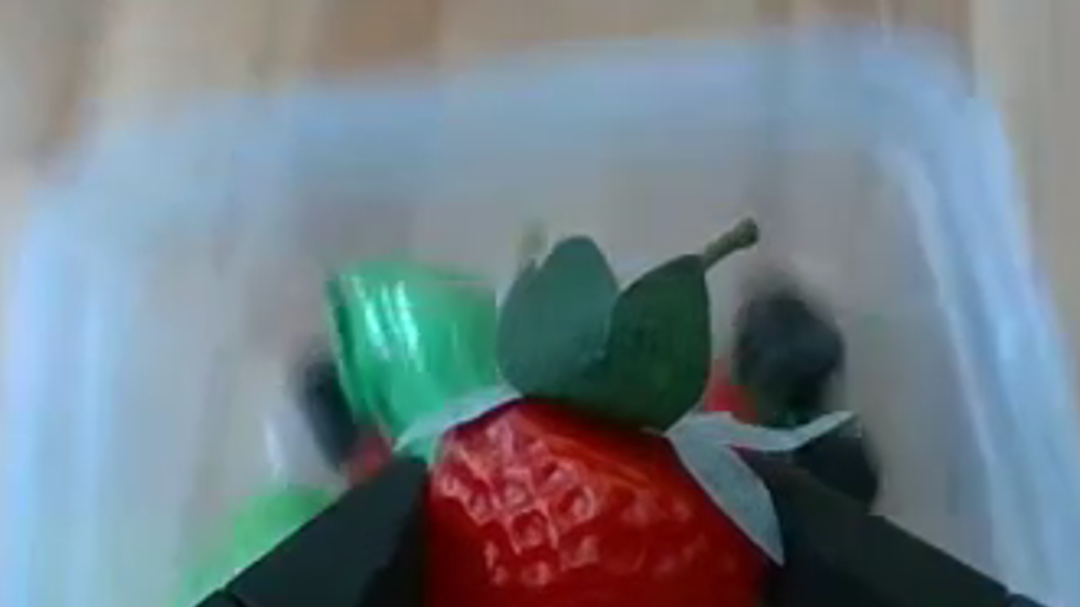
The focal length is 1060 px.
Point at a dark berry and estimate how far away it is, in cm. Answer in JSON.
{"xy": [791, 341], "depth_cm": 23.2}
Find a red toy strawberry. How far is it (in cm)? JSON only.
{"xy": [595, 566], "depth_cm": 8.7}
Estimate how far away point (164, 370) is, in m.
0.27
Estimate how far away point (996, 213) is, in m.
0.26
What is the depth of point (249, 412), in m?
0.26
